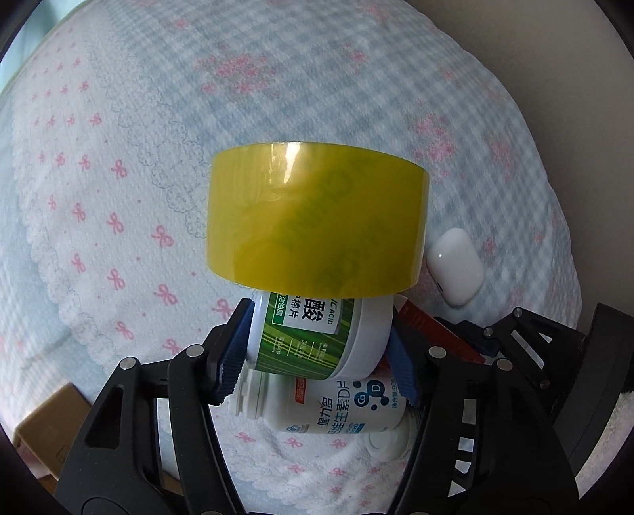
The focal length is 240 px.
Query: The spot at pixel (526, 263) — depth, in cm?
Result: 19.1 centimeters
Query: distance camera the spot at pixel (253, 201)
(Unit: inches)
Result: 2.6 inches
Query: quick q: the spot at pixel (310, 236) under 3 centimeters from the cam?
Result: No
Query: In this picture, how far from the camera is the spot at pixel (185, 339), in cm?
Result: 13.3 centimeters
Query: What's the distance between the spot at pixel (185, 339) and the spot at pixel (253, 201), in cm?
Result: 12.1 centimeters
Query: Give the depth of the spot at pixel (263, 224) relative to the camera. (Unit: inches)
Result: 2.6 inches
